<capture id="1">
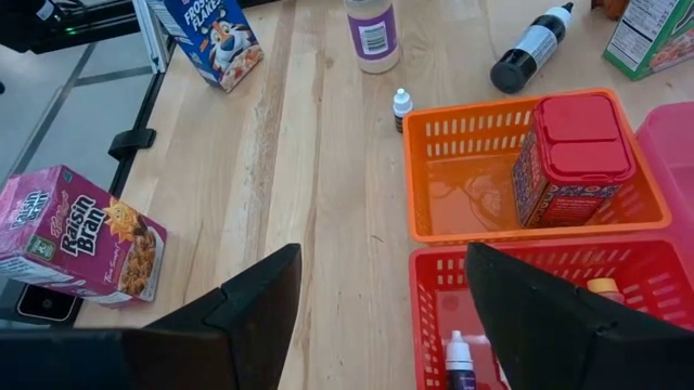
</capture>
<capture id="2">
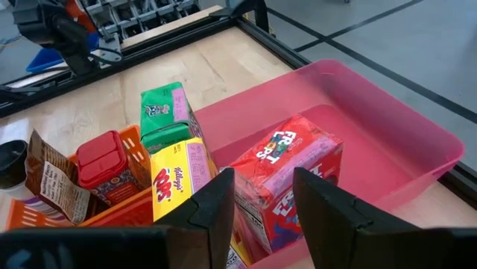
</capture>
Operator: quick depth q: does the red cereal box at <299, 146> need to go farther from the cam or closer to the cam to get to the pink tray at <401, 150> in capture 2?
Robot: farther
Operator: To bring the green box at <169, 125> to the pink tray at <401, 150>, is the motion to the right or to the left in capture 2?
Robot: right
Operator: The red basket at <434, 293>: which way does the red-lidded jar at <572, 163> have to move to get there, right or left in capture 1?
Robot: left
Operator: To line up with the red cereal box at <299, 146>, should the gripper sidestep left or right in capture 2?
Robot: right
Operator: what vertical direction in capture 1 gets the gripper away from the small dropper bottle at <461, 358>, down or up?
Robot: up
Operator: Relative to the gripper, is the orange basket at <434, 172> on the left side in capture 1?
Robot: No
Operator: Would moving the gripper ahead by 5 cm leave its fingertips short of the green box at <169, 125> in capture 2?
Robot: Yes
